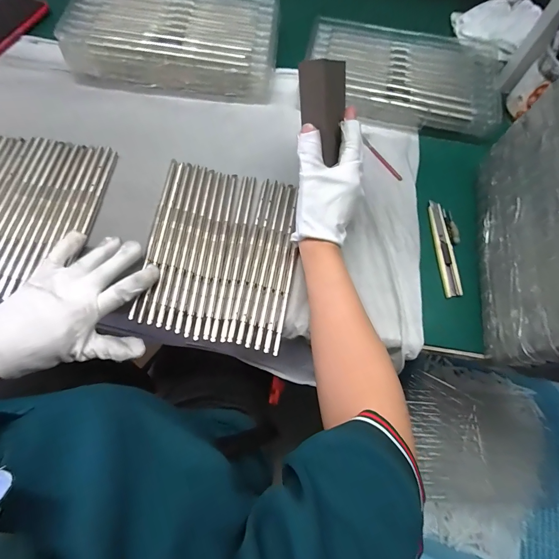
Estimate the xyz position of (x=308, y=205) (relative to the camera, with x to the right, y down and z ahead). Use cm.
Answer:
(2.9, -7.6, 33.7)

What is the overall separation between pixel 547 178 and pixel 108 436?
0.430 meters

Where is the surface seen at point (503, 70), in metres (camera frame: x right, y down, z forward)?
(0.344, -0.320, 0.506)

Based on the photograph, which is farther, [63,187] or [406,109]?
[406,109]

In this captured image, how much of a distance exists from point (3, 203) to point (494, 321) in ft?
1.862

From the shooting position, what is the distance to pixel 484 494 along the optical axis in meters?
0.528

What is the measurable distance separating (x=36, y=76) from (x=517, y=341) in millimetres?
693

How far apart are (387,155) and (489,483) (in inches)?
21.46

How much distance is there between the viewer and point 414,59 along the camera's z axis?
50.3 centimetres

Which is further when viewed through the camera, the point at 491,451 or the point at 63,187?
the point at 491,451

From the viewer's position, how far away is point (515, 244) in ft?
1.096

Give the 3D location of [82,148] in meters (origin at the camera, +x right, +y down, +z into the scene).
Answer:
(-0.255, -0.170, 0.429)

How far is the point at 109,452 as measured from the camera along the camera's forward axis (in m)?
0.211

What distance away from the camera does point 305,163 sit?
12.89 inches

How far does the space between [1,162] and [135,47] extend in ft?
0.749

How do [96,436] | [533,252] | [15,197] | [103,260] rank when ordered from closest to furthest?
[96,436] → [533,252] → [103,260] → [15,197]

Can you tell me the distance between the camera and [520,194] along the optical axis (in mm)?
341

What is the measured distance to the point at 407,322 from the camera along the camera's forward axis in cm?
35.9

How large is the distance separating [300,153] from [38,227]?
0.311 meters

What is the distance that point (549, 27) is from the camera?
418 mm

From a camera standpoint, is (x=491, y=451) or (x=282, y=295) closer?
(x=282, y=295)

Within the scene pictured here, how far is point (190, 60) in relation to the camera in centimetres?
45.0

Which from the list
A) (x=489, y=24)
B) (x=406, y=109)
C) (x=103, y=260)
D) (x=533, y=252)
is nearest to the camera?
(x=533, y=252)
